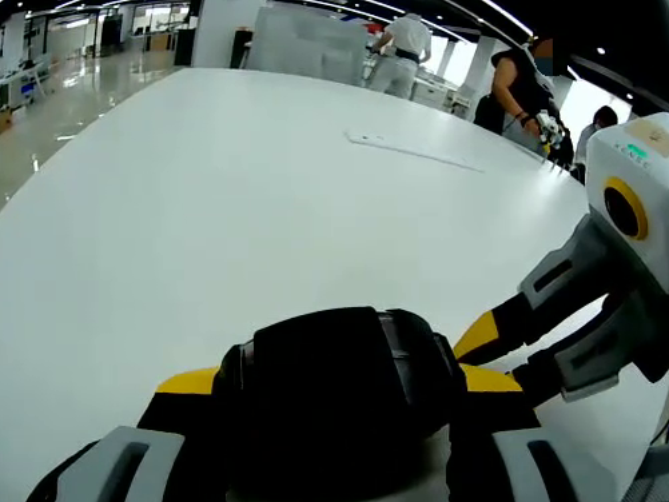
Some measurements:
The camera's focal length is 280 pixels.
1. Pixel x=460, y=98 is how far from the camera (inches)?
169.2 in
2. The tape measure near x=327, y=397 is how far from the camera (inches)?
2.5 in
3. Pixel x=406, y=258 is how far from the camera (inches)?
9.8 in
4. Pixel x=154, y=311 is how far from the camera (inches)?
6.0 in
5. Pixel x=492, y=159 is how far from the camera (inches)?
25.4 in
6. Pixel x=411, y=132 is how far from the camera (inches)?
22.8 in
